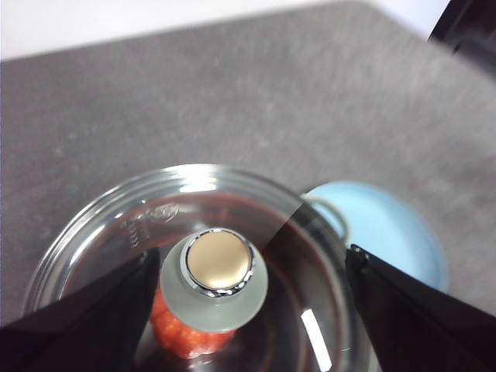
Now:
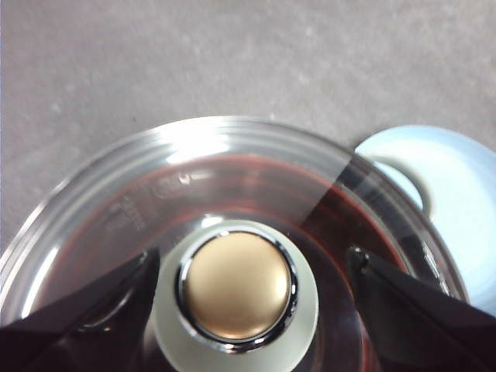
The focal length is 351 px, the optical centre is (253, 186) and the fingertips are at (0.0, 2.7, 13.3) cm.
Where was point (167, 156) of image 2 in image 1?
[165, 190]
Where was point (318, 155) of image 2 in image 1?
[275, 197]
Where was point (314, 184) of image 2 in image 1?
[273, 220]
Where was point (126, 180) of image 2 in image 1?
[133, 205]
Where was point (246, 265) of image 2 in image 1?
[226, 249]
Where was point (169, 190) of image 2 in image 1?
[161, 216]
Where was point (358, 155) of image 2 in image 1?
[307, 201]
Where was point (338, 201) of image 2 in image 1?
[290, 235]
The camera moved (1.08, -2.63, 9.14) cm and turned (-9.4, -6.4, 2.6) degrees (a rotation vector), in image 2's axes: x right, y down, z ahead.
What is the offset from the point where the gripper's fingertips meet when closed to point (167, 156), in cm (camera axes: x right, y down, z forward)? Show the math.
Match in image 1: (165, 190)
Lens distortion: small
Corrected for the turn = (165, 190) rotated by (9.4, 6.4, -2.6) degrees = (204, 136)
Parallax in x = 204 - 167 = 37 px
Pixels from centre = 204 - 253 = -49 px
Depth = (focal length × move right - pixels from centre × move ahead) / parallax = (351 × 1.08 - (-49) × 9.14) / 37 = (379.08 - (-447.86)) / 37 = 826.94 / 37 = 22.3 cm
Right of the camera = (x - centre x) × depth / focal length = (167 - 253) × 22.3 / 351 = -5.5 cm
Down from the camera = (y - centre y) × depth / focal length = (156 - 186) × 22.3 / 351 = -1.9 cm
Offset = (right, down, depth) - fingertips = (-5.5, -1.9, 22.3) - (0.0, 2.7, 13.3) = (-5.5, -4.6, 9.0) cm
Is that point where the fingertips would close? no
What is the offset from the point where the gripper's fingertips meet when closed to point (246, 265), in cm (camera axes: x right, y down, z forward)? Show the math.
Match in image 1: (226, 249)
Lens distortion: small
Corrected for the turn = (226, 249) rotated by (9.4, 6.4, -2.6) degrees = (267, 191)
Parallax in y = 191 - 265 = -74 px
Pixels from centre = 191 - 186 = 5 px
Depth = (focal length × move down - pixels from centre × move ahead) / parallax = (351 × (-2.63) - 5 × 9.14) / (-74) = (-923.13 - 45.7) / (-74) = -968.83 / (-74) = 13.1 cm
Right of the camera = (x - centre x) × depth / focal length = (246 - 253) × 13.1 / 351 = -0.3 cm
Down from the camera = (y - centre y) × depth / focal length = (265 - 186) × 13.1 / 351 = 2.9 cm
Offset = (right, down, depth) - fingertips = (-0.3, 2.9, 13.1) - (0.0, 2.7, 13.3) = (-0.3, 0.2, -0.2) cm
Is that point where the fingertips would close? yes
